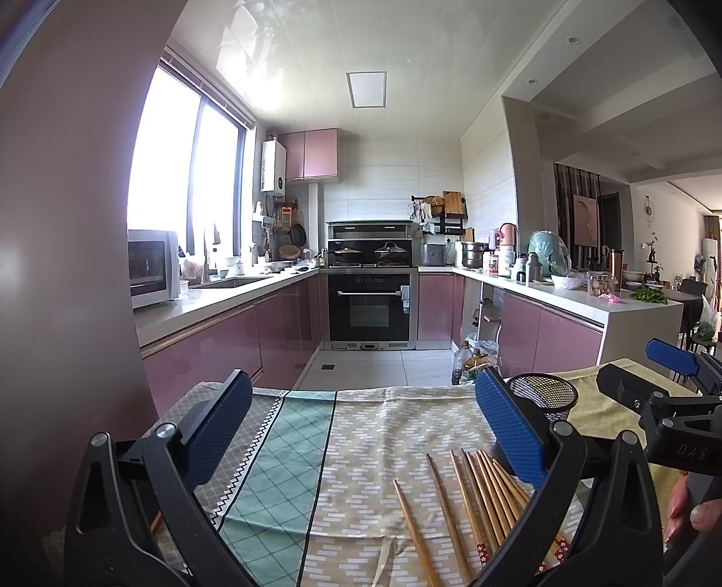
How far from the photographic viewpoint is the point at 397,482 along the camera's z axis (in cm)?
25.0

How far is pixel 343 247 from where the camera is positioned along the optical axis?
2.827m

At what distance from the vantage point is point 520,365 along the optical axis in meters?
1.198

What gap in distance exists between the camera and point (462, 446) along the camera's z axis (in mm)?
301

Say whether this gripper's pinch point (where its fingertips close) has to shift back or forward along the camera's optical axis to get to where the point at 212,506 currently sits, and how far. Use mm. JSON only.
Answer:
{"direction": "forward", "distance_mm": 56}

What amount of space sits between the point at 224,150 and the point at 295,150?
0.891 meters

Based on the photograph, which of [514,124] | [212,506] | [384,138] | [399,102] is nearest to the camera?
[212,506]

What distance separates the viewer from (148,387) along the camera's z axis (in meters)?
0.417

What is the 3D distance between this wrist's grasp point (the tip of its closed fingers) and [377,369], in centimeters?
218.4

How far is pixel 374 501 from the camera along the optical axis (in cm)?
22.2

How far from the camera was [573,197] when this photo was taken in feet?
9.129

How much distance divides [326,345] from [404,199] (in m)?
1.779

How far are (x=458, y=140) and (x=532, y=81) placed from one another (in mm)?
1574

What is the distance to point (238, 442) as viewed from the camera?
11.91 inches

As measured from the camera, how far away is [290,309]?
1.792m

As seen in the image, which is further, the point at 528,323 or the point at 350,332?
the point at 350,332

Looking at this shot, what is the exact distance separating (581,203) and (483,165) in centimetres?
192.7

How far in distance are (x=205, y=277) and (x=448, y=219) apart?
8.173 feet

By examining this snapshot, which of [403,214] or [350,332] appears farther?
[403,214]

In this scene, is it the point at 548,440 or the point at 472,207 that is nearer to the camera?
the point at 548,440

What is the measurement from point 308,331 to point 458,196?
2162mm

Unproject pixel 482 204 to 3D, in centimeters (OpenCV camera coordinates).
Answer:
(115.4, -85.1, 242.9)

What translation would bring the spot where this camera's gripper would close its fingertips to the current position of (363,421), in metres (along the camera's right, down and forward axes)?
(0.000, 0.153, 0.242)

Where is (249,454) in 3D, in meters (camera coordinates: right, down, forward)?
(-0.141, 0.203, 0.282)

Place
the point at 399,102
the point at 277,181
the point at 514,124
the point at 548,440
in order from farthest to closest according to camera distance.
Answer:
1. the point at 277,181
2. the point at 399,102
3. the point at 514,124
4. the point at 548,440

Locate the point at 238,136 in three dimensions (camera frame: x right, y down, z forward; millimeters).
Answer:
(-1194, -1488, 2156)

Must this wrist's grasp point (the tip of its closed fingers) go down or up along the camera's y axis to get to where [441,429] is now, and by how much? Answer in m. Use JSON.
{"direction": "down", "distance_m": 0.156}
